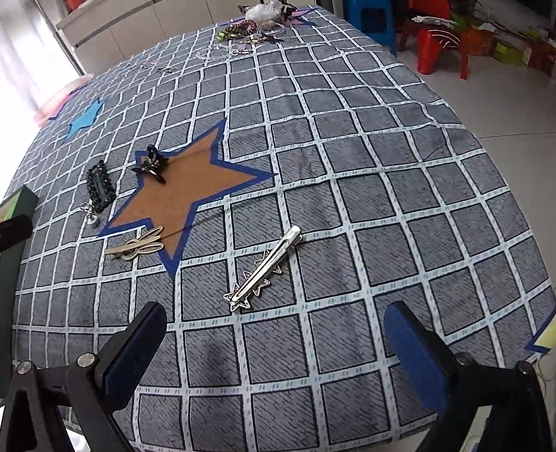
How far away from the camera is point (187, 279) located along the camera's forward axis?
16.4cm

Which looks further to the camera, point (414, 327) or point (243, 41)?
point (243, 41)

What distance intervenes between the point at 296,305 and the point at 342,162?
11.1 centimetres

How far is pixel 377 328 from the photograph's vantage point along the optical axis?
5.20 inches

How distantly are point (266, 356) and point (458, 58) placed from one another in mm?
2251

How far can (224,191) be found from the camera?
0.20 metres

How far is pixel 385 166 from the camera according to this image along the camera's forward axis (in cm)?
18.4

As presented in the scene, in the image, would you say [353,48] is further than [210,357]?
Yes

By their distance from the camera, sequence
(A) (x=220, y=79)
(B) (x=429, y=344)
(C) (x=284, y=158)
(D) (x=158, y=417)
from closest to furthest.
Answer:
1. (B) (x=429, y=344)
2. (D) (x=158, y=417)
3. (C) (x=284, y=158)
4. (A) (x=220, y=79)

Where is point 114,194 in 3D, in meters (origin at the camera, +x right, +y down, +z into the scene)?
(-0.162, -0.032, 0.219)

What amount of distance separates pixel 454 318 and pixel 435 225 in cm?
6.5

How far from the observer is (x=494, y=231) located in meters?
0.14

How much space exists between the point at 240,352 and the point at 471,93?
1768 millimetres

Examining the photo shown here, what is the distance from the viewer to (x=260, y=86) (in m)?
0.27

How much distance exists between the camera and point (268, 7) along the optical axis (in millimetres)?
358

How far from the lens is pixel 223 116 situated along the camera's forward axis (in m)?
0.25

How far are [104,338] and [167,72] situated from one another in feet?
1.35

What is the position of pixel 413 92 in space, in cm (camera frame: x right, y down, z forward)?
(15.2, -15.1, 23.4)

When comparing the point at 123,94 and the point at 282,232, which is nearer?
the point at 282,232

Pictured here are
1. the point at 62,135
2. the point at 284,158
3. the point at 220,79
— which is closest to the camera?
the point at 284,158

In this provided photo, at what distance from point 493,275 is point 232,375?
0.601ft

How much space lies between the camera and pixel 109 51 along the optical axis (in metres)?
1.05

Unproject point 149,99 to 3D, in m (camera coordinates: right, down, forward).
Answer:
(-0.187, -0.185, 0.311)
